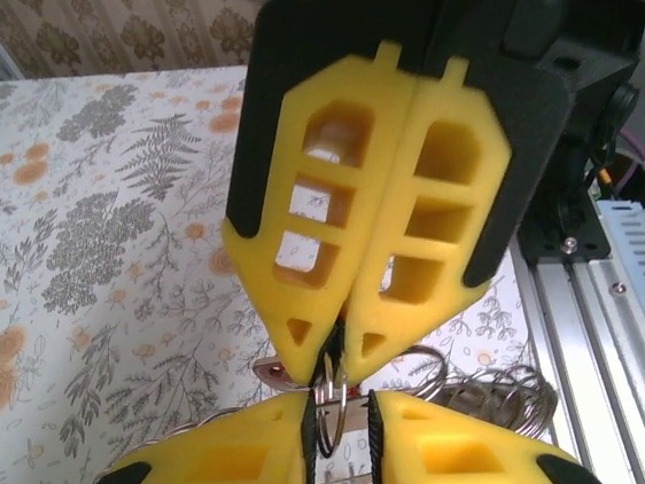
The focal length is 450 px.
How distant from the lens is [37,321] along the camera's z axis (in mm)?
402

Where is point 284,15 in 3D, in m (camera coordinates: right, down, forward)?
(-0.006, -0.035, 0.069)

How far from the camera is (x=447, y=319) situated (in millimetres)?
87

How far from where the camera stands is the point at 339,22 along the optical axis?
0.229 feet

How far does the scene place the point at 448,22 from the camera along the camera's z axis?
0.226ft

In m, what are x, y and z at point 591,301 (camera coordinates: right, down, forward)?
(0.217, 0.048, 0.351)

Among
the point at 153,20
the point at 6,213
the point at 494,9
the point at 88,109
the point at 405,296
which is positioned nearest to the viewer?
the point at 494,9

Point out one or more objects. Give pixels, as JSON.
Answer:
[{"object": "keyring", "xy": [331, 418]}]

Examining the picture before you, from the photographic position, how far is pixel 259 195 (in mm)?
77

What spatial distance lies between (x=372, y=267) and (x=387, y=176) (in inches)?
0.67

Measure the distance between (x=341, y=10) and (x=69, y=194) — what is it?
0.52 meters

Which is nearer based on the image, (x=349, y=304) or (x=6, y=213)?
(x=349, y=304)

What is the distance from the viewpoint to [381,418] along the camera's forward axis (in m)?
0.08

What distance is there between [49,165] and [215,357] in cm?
35.8

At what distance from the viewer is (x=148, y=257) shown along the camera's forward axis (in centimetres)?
43.5

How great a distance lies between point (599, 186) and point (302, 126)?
451 millimetres

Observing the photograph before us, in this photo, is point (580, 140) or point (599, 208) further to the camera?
point (599, 208)

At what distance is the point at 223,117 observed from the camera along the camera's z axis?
569 mm
